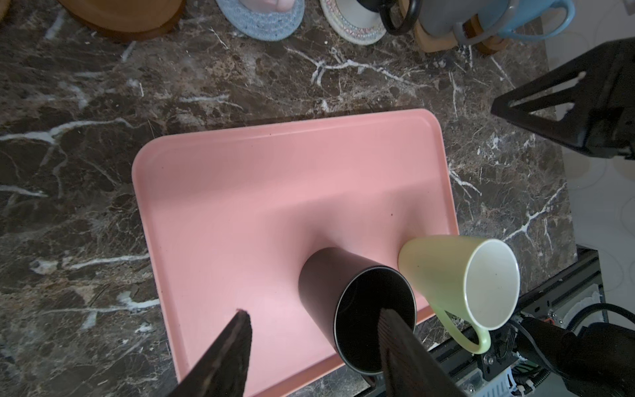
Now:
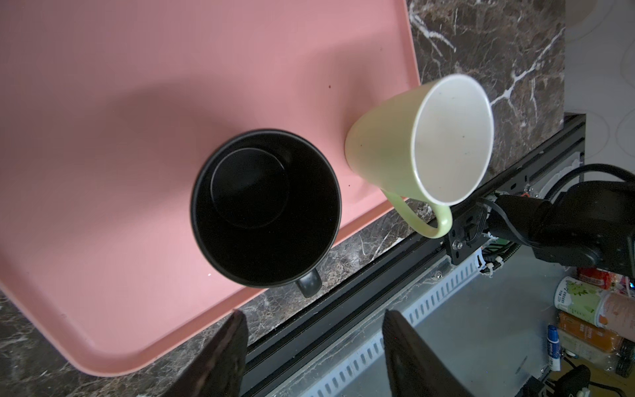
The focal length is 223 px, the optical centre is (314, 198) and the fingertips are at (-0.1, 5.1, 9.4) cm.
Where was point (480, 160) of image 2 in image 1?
[511, 296]
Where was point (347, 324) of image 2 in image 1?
out of view
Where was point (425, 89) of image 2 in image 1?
[471, 244]
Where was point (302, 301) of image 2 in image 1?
[350, 391]
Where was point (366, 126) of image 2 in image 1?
[420, 250]
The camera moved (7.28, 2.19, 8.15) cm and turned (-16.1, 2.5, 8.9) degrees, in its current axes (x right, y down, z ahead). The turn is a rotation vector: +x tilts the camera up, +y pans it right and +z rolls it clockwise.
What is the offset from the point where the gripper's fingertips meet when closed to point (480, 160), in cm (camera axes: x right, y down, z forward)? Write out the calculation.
Match in image 1: (511, 296)
Lens distortion: small, but non-square pixels can throw off triangulation
Estimated depth ≈ 17.4 cm
Right of the camera ≈ 12.9 cm
Down from the camera ≈ -2.8 cm
From the fingertips = (right, down, depth) − fingertips = (12.9, -2.8, 17.4) − (-0.1, 5.1, 9.4) = (13.0, -7.9, 8.0) cm
Between the fingers? no
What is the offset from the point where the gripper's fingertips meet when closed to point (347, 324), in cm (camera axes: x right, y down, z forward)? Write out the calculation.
Match in image 1: out of view, so can't triangulate
Estimated depth ≈ 27.9 cm
Right of the camera ≈ 4.0 cm
Down from the camera ≈ 14.7 cm
From the fingertips = (right, down, depth) − fingertips = (4.0, 14.7, 27.9) − (-0.1, 5.1, 9.4) = (4.1, 9.6, 18.5) cm
Between the fingers? no
